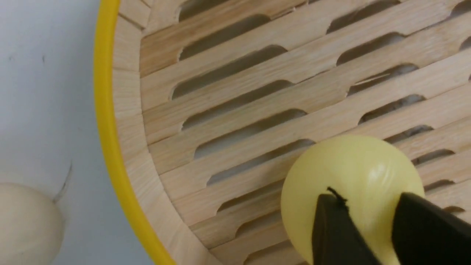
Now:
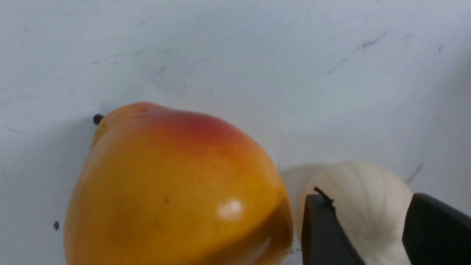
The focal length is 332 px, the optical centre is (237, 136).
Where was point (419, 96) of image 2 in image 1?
[45, 108]
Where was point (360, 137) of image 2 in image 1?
[11, 161]
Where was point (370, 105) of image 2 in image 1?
[7, 130]
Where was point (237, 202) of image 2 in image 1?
out of view
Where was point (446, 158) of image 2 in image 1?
[92, 155]
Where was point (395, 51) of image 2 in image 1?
[8, 75]
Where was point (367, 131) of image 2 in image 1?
[15, 154]
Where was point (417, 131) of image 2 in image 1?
[56, 140]
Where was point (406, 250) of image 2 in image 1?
on the gripper
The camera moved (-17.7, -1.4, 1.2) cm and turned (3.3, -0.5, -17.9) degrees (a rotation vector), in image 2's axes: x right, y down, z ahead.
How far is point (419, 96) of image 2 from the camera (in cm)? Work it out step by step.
Same point in image 1: (45, 108)
Lens distortion: small
Corrected for the turn = (45, 108) rotated by (-3.3, 0.5, 17.9) degrees = (65, 71)
Shift in x = 65 - 419 = -354 px
Pixels from centre = 65 - 237 = -172 px
Depth = (focal length · move right - pixels from centre · move ahead) / shift = (332 · (-17.7) - (-172) · 1.2) / (-354) = (-5876.4 - (-206.4)) / (-354) = -5670 / (-354) = 16.0 cm
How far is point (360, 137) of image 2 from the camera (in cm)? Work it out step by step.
Same point in image 1: (11, 161)
Lens distortion: small
Corrected for the turn = (11, 161) rotated by (-3.3, 0.5, 17.9) degrees = (15, 110)
Shift in x = 15 - 360 = -345 px
Pixels from centre = 15 - 237 = -222 px
Depth = (focal length · move right - pixels from centre · move ahead) / shift = (332 · (-17.7) - (-222) · 1.2) / (-345) = (-5876.4 - (-266.4)) / (-345) = -5610 / (-345) = 16.3 cm
